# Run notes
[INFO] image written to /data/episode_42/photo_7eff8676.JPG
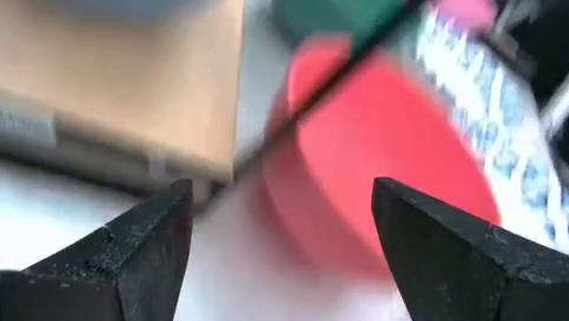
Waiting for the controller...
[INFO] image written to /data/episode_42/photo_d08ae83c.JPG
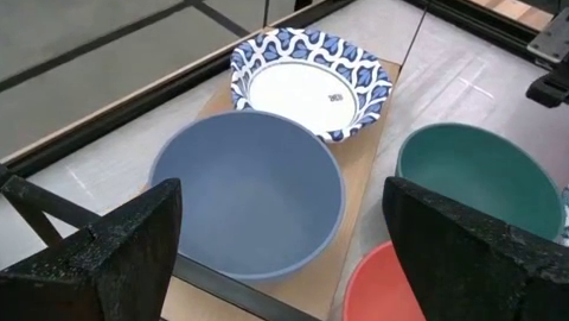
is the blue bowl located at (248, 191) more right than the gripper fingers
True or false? False
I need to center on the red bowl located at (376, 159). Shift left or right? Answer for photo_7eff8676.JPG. Right
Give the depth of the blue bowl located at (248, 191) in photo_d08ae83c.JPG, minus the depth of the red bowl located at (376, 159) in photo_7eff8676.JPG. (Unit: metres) 0.086 metres
